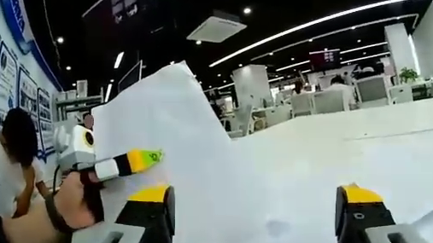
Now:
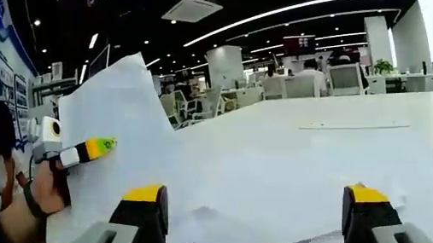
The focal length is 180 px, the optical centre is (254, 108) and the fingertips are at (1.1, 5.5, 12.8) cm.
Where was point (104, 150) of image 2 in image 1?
[149, 163]
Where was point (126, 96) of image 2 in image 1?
[172, 106]
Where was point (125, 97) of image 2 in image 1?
[170, 106]
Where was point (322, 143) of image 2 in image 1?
[359, 153]
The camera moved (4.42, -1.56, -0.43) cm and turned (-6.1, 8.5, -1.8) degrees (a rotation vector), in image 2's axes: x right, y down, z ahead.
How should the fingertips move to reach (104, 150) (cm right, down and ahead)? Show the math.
Match in image 1: (149, 163)
Lens distortion: too large to triangulate
Depth by eye ≈ 18.5 cm
Right of the camera ≈ -21.5 cm
Down from the camera ≈ 6.0 cm
From the fingertips = (right, down, depth) - fingertips = (-21.5, 6.0, 18.5) - (1.1, 5.5, 12.8) = (-22.6, 0.5, 5.7) cm
Between the fingers? no
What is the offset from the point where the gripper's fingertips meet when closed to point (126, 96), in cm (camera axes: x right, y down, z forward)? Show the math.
Match in image 1: (172, 106)
Lens distortion: too large to triangulate
Depth by eye ≈ 24.7 cm
Right of the camera ≈ -21.5 cm
Down from the camera ≈ -1.9 cm
From the fingertips = (right, down, depth) - fingertips = (-21.5, -1.9, 24.7) - (1.1, 5.5, 12.8) = (-22.6, -7.4, 11.9) cm
Between the fingers? no
